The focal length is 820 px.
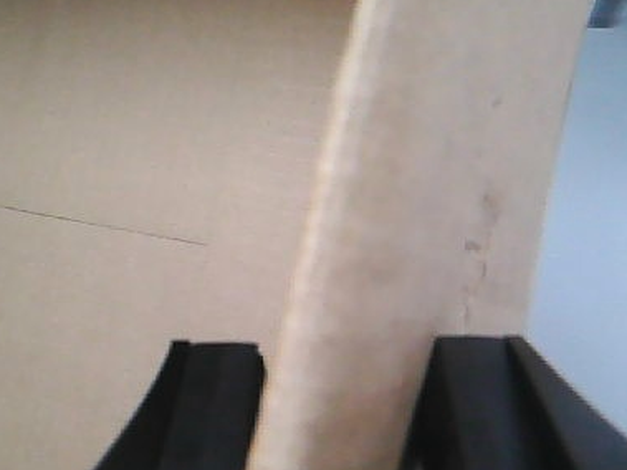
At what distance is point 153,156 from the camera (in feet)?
1.229

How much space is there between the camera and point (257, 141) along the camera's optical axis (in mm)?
358

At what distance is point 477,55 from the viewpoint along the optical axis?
121 mm

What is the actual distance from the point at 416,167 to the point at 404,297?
17 mm

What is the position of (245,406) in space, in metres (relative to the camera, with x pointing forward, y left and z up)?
(0.097, 0.008, -0.020)

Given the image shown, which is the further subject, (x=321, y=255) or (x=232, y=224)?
(x=232, y=224)

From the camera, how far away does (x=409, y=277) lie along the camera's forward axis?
0.106 m

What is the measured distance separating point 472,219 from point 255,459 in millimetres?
61

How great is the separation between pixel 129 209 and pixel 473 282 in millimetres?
260

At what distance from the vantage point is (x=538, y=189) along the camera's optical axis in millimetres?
200

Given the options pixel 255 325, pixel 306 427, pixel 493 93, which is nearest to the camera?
pixel 306 427

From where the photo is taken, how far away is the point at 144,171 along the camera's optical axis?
1.232 feet

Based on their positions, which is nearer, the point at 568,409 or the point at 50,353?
the point at 568,409

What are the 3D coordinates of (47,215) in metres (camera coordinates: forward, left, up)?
(0.389, 0.126, 0.009)

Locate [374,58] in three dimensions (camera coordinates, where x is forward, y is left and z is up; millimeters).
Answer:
(98, -7, 22)

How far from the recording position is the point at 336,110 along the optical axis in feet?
0.321

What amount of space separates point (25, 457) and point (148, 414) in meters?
0.312

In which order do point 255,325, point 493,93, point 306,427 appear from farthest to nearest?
1. point 255,325
2. point 493,93
3. point 306,427

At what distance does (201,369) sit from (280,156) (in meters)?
0.255

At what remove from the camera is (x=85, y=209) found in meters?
0.383

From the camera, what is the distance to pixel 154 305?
0.364 m

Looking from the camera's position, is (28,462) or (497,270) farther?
(28,462)

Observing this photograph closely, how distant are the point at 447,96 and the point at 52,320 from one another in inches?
12.12
